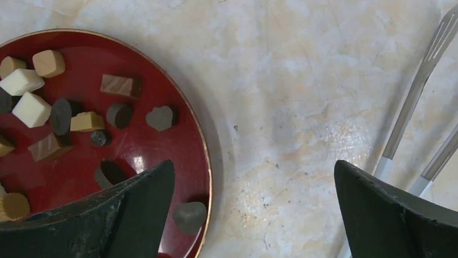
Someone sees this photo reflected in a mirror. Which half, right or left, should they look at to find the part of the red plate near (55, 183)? right
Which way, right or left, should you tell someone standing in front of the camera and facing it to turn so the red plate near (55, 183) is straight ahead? right
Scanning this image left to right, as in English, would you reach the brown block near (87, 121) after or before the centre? before
